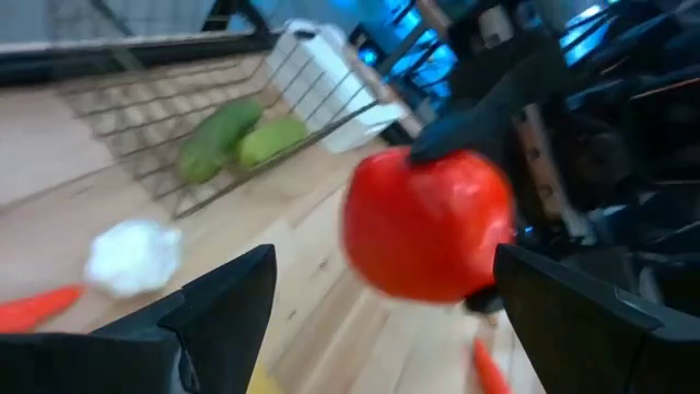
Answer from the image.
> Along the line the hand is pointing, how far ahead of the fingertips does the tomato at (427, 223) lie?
About 31 mm, forward only.
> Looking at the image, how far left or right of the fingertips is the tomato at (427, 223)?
Just about 19 mm to the right.
